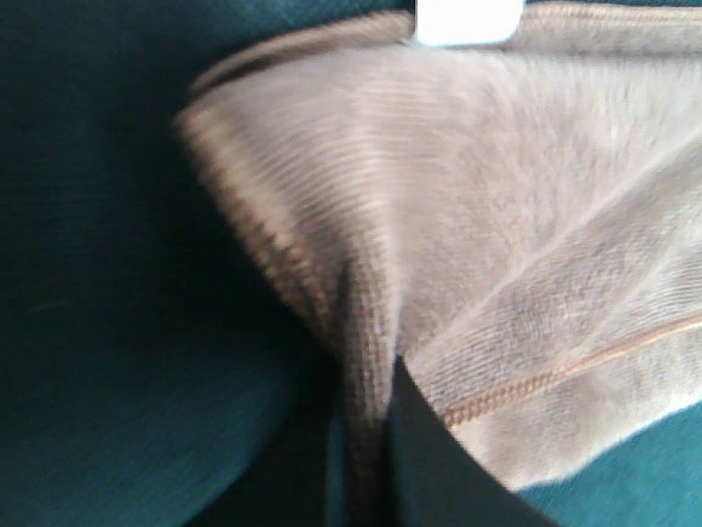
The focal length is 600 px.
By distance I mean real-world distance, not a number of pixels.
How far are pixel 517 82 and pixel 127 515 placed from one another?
12.6 centimetres

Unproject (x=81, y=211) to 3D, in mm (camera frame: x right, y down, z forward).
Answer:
(-50, -10, 111)

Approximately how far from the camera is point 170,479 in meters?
0.131

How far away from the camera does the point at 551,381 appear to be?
16.6 cm

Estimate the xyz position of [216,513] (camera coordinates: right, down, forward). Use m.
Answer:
(-0.015, 0.028, 0.068)

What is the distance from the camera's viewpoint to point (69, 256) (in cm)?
11.2

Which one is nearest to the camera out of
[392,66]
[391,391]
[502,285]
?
[391,391]

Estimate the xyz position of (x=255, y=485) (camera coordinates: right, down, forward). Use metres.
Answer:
(-0.012, 0.027, 0.075)

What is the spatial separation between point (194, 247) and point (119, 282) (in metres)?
0.015

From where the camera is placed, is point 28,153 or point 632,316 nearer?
point 28,153

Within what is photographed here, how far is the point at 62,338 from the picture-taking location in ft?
0.376

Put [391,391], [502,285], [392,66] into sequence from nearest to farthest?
[391,391] < [392,66] < [502,285]

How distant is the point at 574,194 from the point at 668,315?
0.203ft

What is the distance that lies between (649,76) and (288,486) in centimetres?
13.6

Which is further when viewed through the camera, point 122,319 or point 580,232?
point 580,232

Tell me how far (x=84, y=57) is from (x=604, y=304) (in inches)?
5.51

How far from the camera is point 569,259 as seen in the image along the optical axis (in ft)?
0.515

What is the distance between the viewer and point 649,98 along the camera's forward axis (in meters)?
0.152

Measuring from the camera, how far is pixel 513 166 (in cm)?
13.9

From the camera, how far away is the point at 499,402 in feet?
0.519

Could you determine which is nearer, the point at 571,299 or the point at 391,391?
the point at 391,391

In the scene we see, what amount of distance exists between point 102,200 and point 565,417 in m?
0.135

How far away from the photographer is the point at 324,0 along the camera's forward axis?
12.0 cm
